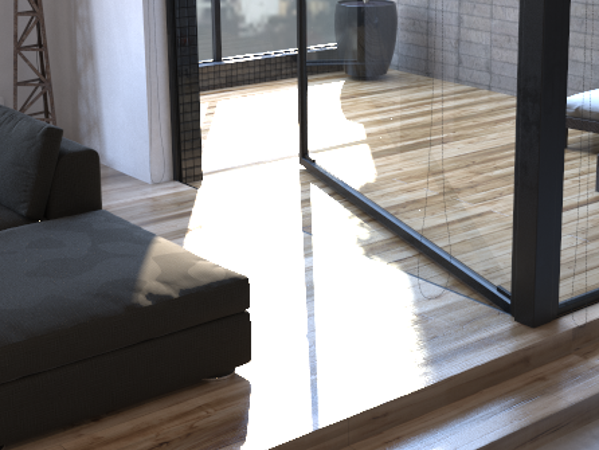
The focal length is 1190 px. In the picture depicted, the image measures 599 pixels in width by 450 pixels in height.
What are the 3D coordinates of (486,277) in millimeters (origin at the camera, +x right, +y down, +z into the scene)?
(745, 210, 4718)

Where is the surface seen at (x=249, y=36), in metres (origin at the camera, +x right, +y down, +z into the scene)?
(-0.38, -1.41, 8.95)

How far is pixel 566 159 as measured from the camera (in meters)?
4.31

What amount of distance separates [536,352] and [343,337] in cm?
70

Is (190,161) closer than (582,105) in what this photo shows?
No

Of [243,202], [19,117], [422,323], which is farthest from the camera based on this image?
[243,202]

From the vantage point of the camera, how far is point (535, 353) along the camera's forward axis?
426cm

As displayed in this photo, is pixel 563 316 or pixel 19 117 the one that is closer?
pixel 563 316

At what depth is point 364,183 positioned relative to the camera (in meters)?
5.84

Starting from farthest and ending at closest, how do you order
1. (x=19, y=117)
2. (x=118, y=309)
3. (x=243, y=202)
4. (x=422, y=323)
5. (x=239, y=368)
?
1. (x=243, y=202)
2. (x=19, y=117)
3. (x=422, y=323)
4. (x=239, y=368)
5. (x=118, y=309)

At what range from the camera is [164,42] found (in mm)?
6126

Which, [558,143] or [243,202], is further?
[243,202]

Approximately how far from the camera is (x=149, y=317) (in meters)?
3.78

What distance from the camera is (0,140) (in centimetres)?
476

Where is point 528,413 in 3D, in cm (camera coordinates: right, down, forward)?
(76, 62, 395)

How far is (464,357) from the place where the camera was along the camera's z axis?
4.14 metres

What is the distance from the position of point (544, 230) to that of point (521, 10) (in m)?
0.80

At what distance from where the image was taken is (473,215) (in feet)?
15.6

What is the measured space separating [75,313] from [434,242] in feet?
6.34

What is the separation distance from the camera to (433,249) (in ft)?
16.8

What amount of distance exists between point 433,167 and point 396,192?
0.44 metres

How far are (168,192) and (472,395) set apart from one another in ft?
8.24

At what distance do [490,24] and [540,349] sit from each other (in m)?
1.22
